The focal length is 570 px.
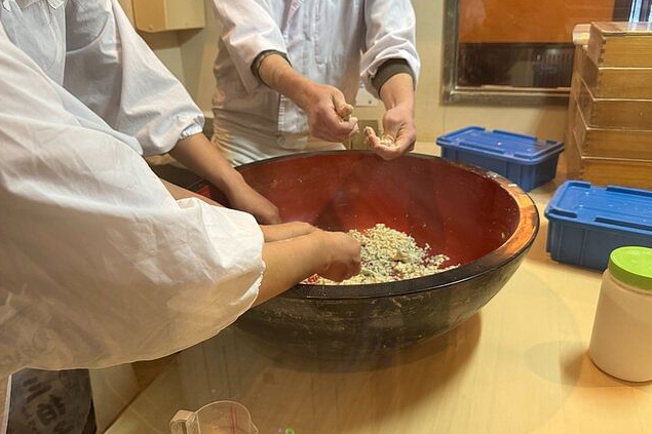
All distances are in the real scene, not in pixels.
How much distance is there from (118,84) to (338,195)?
43 cm

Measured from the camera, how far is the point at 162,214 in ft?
1.49

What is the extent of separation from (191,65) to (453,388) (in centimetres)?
157

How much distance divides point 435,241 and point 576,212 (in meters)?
0.24

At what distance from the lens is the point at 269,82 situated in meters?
1.11

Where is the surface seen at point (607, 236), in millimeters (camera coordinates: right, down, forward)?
(445, 31, 904)

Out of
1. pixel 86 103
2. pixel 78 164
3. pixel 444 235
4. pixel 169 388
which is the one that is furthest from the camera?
pixel 444 235

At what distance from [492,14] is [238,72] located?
800mm

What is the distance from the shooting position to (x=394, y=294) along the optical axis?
58 cm

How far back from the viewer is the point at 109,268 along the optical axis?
44cm

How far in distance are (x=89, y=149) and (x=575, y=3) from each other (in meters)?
1.46

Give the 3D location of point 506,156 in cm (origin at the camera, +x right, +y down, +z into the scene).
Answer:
(40, -13, 125)

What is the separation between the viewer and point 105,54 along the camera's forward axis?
0.82 m

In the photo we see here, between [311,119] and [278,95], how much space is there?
0.66 feet

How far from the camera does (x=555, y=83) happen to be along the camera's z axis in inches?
62.7

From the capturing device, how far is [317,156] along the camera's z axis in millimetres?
1036

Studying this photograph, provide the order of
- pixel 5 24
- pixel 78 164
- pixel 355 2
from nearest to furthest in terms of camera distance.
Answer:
pixel 78 164
pixel 5 24
pixel 355 2

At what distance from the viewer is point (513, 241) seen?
68cm

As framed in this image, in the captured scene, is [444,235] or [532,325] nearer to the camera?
[532,325]

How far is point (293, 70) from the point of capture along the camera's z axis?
3.57 ft

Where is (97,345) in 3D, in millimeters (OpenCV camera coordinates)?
(-189, 106, 475)

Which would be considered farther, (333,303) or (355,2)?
(355,2)

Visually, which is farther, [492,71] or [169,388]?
[492,71]
